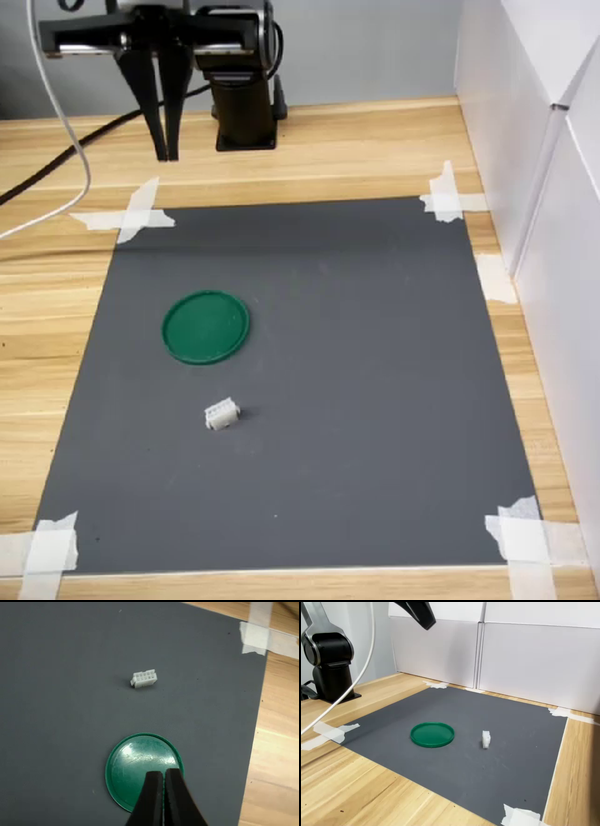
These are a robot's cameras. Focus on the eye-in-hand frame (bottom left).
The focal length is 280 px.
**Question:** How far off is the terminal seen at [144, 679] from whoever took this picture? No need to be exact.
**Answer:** Maybe 31 cm.

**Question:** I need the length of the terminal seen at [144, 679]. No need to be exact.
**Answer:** Estimated 3 cm.

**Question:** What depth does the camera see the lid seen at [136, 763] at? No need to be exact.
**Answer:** That's 31 cm.

